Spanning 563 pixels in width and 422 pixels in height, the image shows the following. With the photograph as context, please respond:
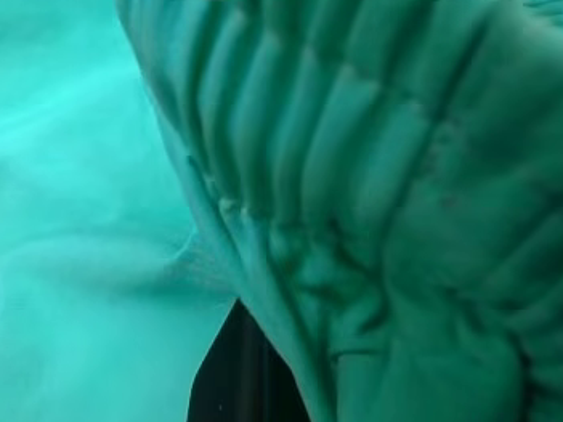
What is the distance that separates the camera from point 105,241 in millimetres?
111

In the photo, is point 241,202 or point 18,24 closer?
point 241,202

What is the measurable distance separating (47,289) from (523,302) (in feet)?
0.263

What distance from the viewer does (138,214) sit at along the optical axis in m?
0.112

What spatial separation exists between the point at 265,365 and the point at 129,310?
47mm

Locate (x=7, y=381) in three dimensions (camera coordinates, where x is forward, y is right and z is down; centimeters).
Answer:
(11.1, -4.9, 3.0)

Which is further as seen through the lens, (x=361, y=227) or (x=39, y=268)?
(x=39, y=268)

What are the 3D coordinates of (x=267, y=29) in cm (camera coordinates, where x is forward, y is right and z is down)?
(6.2, -0.1, -1.8)

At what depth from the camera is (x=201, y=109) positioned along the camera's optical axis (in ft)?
0.219

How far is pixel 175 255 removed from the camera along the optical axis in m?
0.106

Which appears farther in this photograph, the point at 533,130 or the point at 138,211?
the point at 138,211

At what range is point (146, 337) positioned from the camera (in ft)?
0.343

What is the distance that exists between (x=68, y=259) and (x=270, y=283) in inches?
2.30

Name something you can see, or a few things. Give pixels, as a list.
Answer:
- gathered elastic waistband (507, 276)

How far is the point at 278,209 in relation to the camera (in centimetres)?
6.6

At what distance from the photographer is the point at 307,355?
0.066 m

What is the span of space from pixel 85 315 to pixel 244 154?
0.057 m

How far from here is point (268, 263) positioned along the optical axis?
0.067 metres
